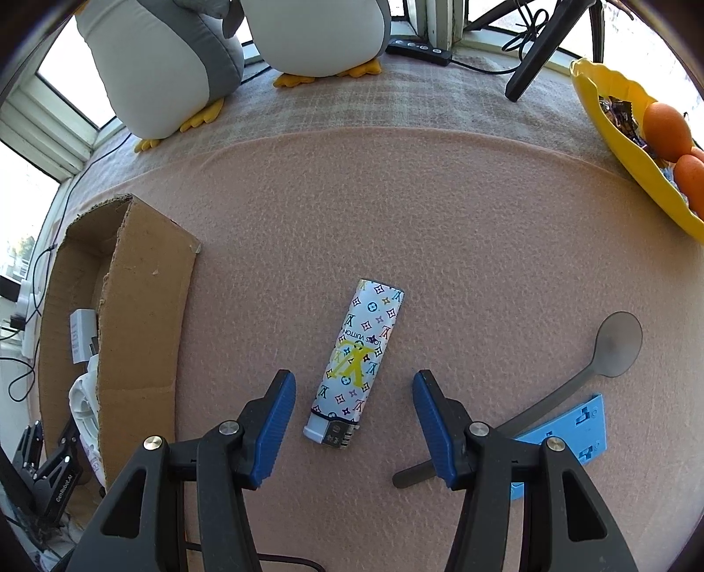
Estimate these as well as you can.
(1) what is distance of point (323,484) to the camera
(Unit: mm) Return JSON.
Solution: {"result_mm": 119}
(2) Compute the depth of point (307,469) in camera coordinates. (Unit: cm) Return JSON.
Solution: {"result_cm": 12.2}
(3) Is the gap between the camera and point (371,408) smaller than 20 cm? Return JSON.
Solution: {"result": true}
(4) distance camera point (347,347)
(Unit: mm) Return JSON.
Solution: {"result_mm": 123}
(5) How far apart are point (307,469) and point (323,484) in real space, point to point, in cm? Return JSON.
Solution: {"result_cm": 1.2}
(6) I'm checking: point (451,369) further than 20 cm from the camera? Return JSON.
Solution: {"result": false}
